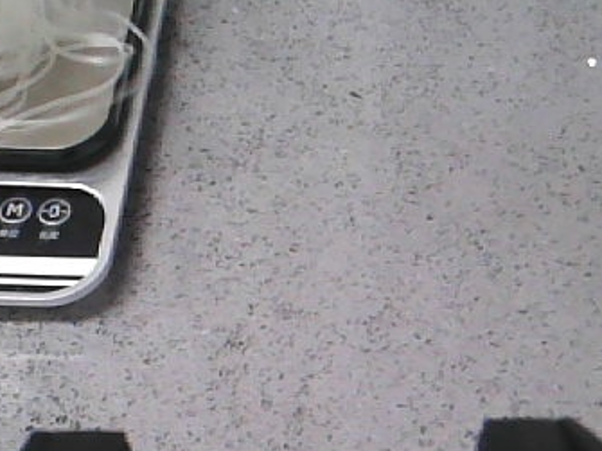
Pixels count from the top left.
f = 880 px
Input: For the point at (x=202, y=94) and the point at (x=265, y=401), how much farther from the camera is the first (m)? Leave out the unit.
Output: 0.092
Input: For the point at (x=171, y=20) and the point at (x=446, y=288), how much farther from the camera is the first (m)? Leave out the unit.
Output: 0.095
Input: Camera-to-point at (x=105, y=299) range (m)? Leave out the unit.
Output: 0.328
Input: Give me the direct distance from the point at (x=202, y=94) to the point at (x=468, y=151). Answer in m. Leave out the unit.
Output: 0.119
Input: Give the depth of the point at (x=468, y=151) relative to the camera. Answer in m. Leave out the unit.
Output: 0.373
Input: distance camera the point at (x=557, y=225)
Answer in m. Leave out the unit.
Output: 0.349
